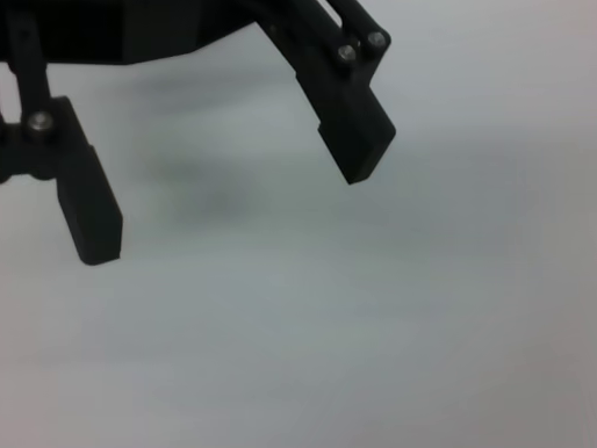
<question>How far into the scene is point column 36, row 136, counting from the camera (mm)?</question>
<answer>142 millimeters</answer>
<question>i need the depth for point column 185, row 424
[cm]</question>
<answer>21.9 centimeters</answer>
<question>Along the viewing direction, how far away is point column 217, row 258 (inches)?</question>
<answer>10.0 inches</answer>
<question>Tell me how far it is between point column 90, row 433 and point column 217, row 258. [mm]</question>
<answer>72 millimeters</answer>
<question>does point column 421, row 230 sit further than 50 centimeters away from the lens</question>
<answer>no</answer>
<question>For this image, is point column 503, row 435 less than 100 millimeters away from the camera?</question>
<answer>no</answer>
